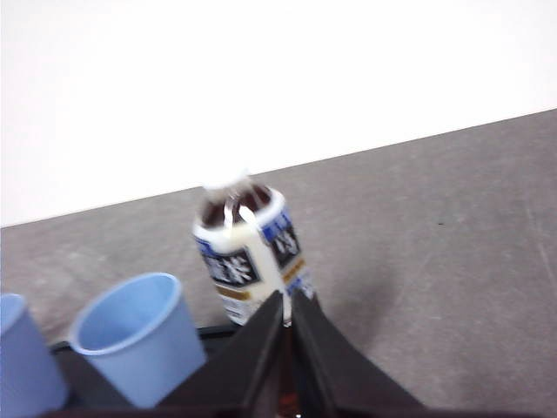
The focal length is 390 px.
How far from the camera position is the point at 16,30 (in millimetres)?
651

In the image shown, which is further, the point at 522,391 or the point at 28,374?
the point at 28,374

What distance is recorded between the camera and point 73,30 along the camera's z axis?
0.643 m

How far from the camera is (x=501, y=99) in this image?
625mm

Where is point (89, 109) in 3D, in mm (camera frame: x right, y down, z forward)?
(-350, -176, 704)

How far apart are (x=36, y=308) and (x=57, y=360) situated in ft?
0.478

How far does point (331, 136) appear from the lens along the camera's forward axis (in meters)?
0.683

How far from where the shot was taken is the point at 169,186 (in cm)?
76.2

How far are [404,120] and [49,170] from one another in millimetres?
673

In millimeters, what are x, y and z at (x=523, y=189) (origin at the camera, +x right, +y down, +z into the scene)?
(271, -21, 450)

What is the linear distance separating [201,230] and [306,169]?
1.543 ft

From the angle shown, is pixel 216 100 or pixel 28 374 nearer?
pixel 28 374

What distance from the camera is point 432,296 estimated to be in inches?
13.78

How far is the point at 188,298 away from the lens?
447mm

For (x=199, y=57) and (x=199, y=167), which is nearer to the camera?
(x=199, y=57)

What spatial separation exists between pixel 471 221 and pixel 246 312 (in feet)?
0.959

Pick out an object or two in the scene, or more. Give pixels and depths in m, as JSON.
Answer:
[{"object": "drink", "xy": [248, 252], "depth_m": 0.227}]

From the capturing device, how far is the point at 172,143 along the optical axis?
71.9 centimetres
